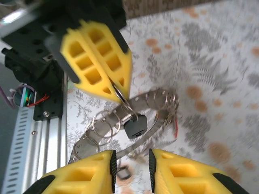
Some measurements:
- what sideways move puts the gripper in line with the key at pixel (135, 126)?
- The arm's lateral step to align the jaws with the key at pixel (135, 126) is 0.3 cm to the right.
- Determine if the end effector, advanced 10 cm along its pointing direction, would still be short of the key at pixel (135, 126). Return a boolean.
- false
